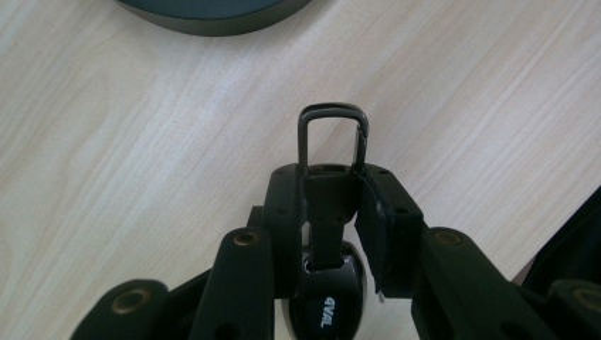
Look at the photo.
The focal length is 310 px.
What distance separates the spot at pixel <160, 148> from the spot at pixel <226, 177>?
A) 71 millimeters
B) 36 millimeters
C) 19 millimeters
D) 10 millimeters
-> B) 36 millimeters
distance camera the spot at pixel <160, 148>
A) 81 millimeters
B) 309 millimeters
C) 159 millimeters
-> C) 159 millimeters
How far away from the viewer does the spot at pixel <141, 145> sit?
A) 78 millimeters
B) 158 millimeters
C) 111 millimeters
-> B) 158 millimeters
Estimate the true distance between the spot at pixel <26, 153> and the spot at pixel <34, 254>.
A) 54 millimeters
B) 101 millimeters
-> A) 54 millimeters
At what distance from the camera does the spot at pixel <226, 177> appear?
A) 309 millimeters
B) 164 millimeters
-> B) 164 millimeters
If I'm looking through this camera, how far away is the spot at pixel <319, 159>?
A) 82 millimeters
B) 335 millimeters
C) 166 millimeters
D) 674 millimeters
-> C) 166 millimeters
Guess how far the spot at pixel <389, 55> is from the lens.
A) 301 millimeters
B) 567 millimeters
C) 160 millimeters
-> C) 160 millimeters
